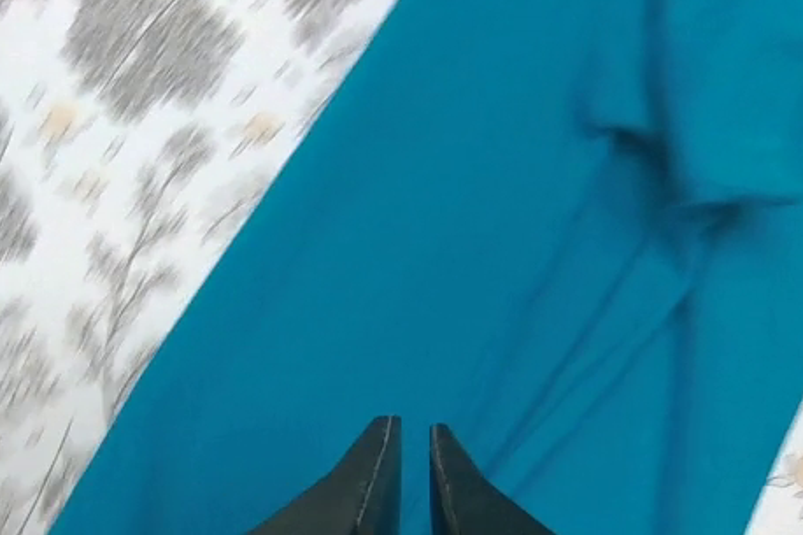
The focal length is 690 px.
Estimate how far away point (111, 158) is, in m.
0.245
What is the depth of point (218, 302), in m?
0.236
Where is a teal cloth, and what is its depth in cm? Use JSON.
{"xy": [567, 230], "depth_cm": 25.3}
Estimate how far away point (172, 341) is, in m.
0.233
